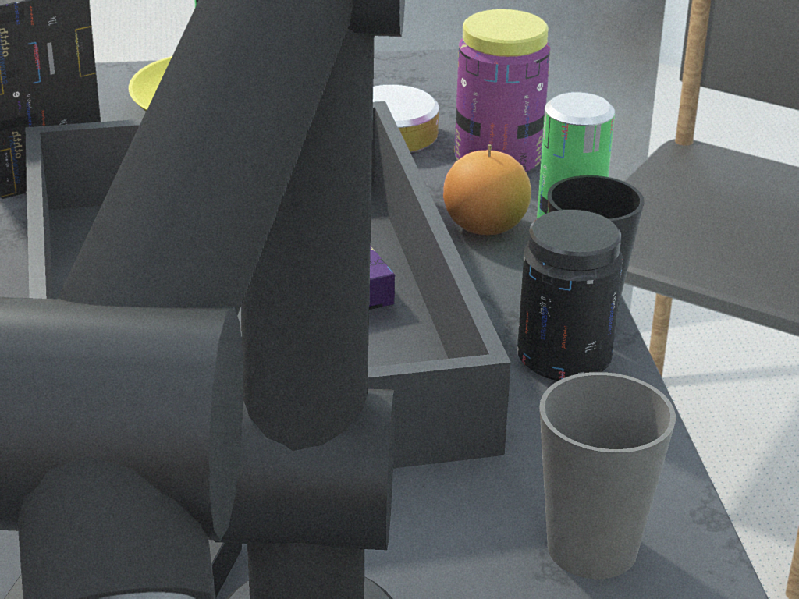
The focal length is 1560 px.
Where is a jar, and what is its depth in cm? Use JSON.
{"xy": [569, 294], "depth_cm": 106.3}
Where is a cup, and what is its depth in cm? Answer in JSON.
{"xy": [598, 480], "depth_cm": 88.3}
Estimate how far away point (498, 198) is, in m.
1.24
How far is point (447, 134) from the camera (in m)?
1.44
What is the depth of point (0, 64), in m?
1.26
